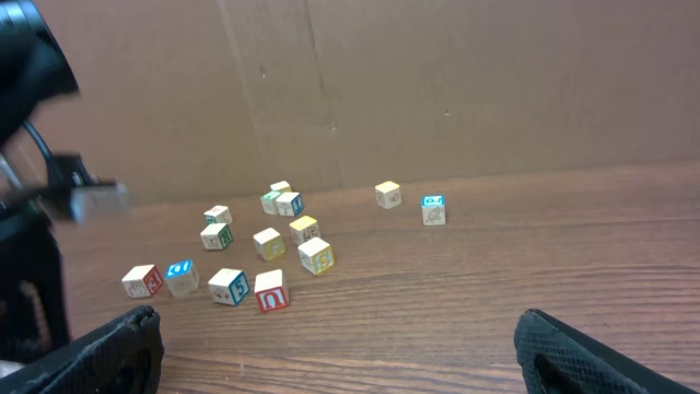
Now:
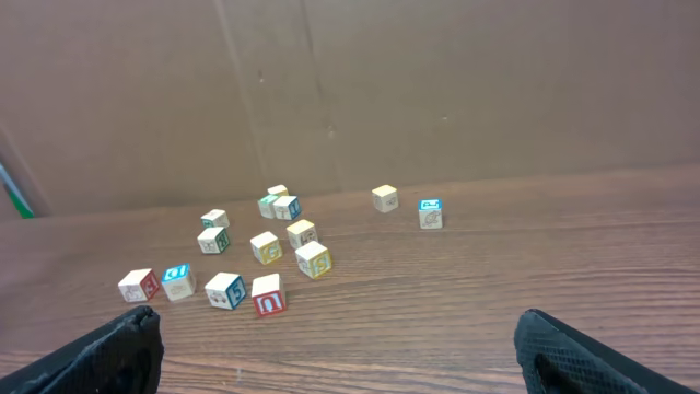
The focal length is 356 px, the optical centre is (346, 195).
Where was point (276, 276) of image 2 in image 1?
[279, 272]
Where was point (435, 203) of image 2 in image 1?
[438, 199]
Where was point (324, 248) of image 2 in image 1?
[327, 245]
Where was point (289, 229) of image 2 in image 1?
[292, 225]
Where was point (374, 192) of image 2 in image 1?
[377, 188]
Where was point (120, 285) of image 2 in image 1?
[124, 280]
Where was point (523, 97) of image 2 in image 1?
[527, 93]
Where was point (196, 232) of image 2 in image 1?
[199, 228]
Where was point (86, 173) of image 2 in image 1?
[90, 169]
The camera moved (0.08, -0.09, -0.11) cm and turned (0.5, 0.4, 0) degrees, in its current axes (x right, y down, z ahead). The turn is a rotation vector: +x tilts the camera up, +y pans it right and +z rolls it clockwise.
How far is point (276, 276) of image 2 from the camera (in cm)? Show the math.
In image 1: (279, 272)
Lens distortion: small
Without the rotation = (279, 272) rotated by (-0.5, -0.4, 0) degrees = (276, 275)
Parallax in y = 275 - 276 = -1 px, too small to triangulate
Depth ~ 39.7 cm
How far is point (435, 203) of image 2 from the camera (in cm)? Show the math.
In image 1: (438, 199)
Lens distortion: small
Without the rotation = (438, 199) rotated by (-0.5, -0.4, 0) degrees = (435, 202)
Parallax in y = 202 - 203 = -1 px, too small to triangulate
Depth ~ 48.2 cm
